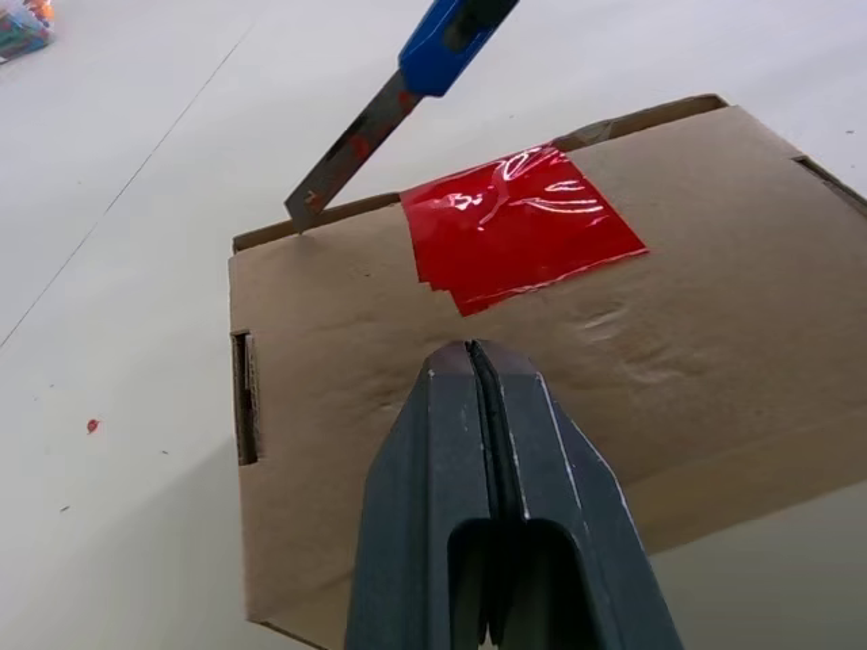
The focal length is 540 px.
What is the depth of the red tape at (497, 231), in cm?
13.4
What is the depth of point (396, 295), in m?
0.124
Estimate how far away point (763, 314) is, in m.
0.102
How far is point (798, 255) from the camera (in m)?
0.110
